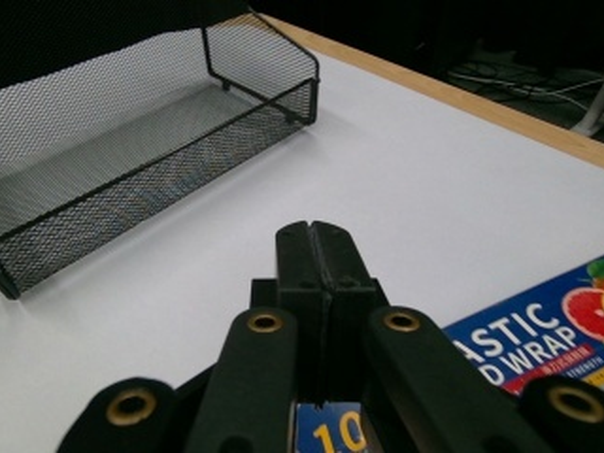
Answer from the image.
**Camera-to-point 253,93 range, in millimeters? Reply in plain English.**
The range from the camera to point 253,93 is 443 mm.

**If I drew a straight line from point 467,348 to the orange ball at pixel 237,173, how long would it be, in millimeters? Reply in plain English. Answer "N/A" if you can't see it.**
N/A

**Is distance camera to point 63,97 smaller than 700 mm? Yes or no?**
yes

